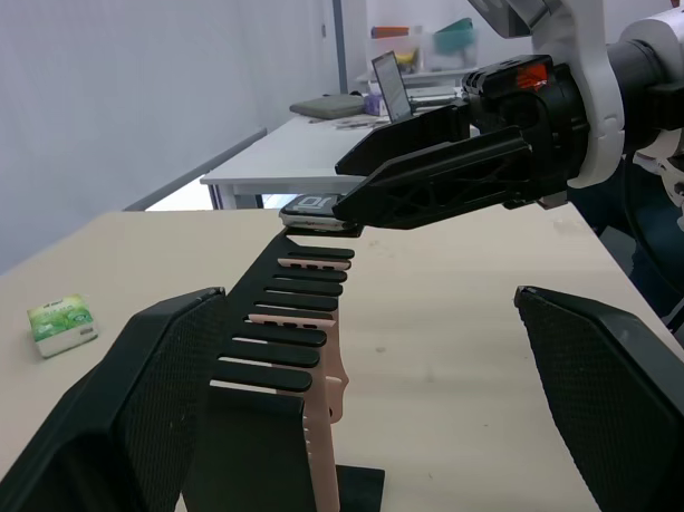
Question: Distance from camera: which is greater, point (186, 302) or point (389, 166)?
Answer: Point (389, 166) is farther.

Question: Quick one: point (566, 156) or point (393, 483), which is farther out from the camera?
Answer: My answer is point (393, 483).

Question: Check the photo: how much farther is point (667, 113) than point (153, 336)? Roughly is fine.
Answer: Point (667, 113) sits 11 centimeters further back.

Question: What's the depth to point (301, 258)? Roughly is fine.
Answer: 17 centimeters or so.

